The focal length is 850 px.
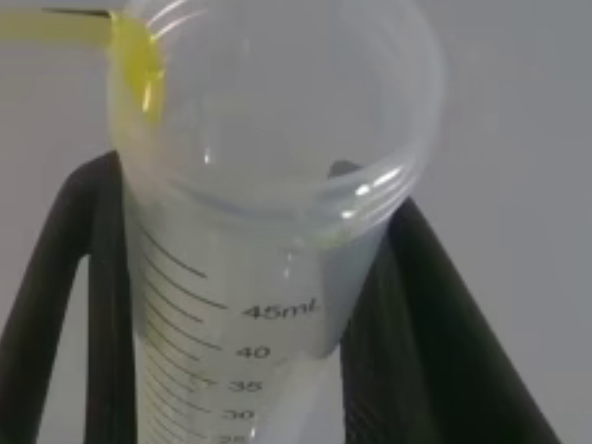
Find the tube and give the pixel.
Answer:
(245, 307)

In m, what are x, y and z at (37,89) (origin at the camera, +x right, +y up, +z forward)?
(-0.091, 0.047, 0.286)

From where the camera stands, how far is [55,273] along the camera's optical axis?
100 millimetres

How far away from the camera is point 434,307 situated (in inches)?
3.83

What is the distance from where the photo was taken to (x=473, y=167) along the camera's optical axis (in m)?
0.326

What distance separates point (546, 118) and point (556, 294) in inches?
2.96

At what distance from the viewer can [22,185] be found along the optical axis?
299 mm

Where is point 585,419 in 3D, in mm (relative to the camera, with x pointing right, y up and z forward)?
(122, -85, 385)

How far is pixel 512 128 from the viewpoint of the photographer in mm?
322

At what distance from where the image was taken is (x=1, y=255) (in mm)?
309

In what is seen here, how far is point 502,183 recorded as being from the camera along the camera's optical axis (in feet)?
1.087

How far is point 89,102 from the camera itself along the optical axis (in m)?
0.292
